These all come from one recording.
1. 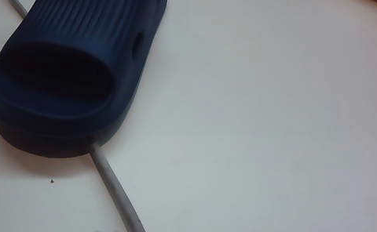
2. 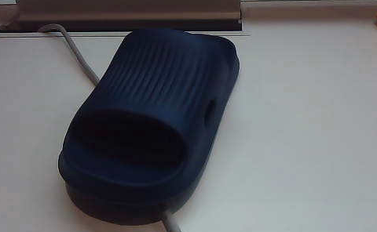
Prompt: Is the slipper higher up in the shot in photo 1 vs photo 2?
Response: yes

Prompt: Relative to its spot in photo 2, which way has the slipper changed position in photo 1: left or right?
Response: left

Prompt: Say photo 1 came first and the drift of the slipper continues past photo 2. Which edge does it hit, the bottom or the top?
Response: the bottom

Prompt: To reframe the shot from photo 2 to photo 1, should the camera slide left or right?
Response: right

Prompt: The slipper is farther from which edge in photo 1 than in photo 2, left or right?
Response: right

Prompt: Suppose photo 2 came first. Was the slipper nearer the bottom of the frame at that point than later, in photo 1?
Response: yes

